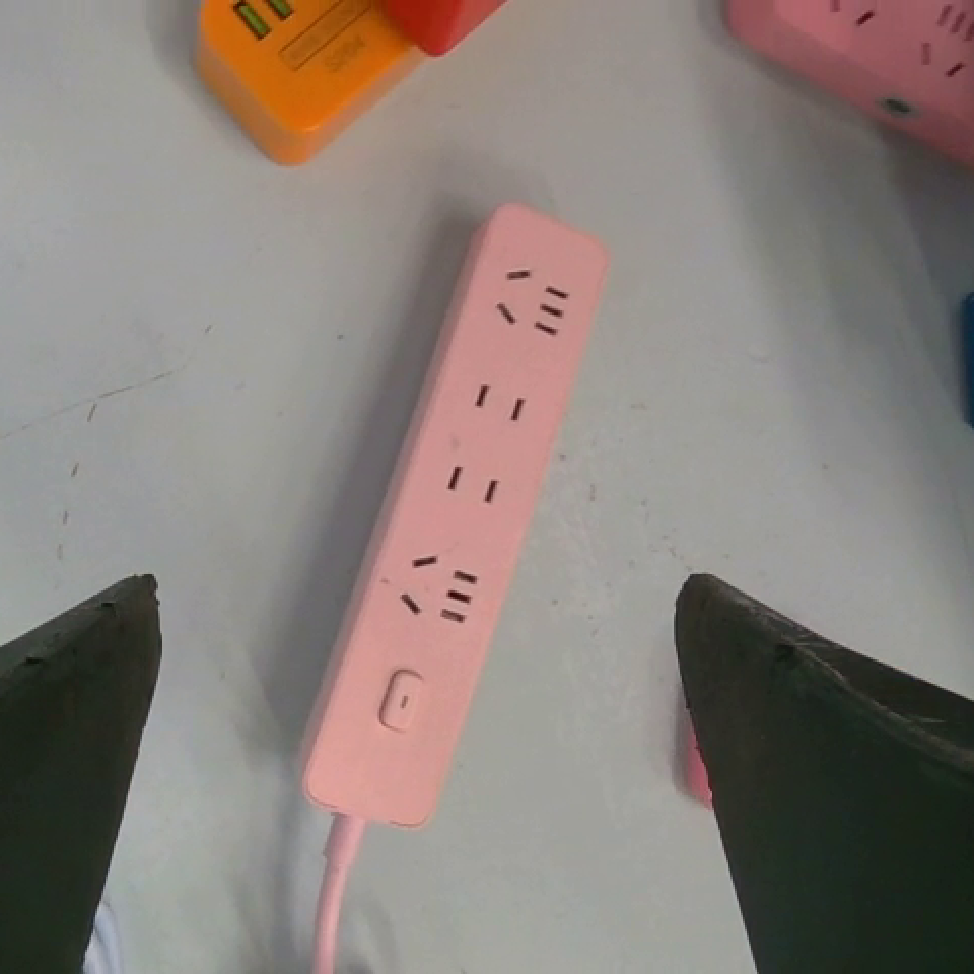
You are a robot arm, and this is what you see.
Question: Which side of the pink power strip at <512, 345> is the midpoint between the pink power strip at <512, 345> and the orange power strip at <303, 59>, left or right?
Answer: left

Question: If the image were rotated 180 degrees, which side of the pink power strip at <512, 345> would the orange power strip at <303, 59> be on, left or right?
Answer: right

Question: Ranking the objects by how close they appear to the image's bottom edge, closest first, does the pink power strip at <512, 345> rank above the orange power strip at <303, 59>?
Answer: yes

